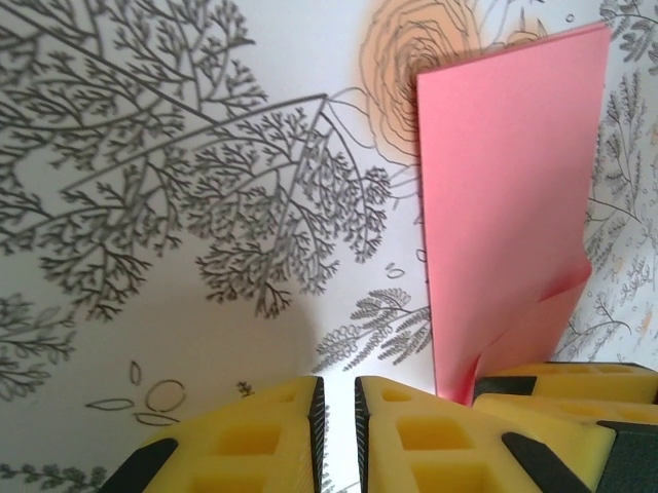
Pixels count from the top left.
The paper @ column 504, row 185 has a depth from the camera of 12.4 cm.
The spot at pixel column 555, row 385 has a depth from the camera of 14.1 cm.
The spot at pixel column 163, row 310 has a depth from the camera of 7.4 cm.
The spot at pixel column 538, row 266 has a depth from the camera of 15.2 cm.
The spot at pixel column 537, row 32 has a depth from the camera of 11.6 cm.
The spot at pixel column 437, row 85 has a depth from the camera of 9.6 cm.
